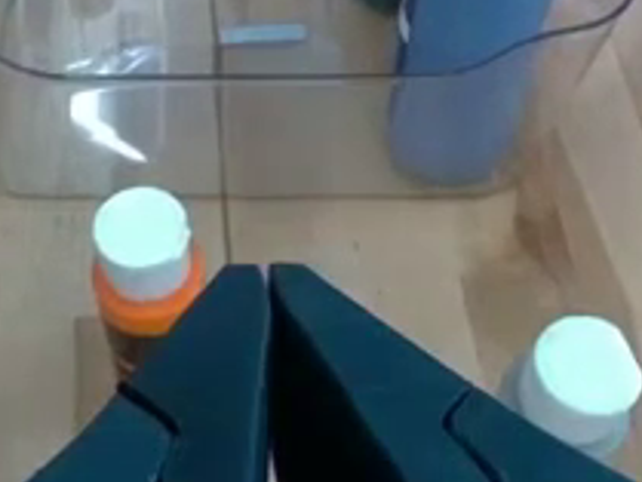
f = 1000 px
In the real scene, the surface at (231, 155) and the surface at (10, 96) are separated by 83 millimetres, point to point.
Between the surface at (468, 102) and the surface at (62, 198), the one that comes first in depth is the surface at (468, 102).
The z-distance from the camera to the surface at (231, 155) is 365 millimetres.
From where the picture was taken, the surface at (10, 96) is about 329 millimetres away.
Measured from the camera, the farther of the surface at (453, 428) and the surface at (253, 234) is the surface at (253, 234).
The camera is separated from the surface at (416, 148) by 365 millimetres.
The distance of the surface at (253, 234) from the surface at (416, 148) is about 73 millimetres.
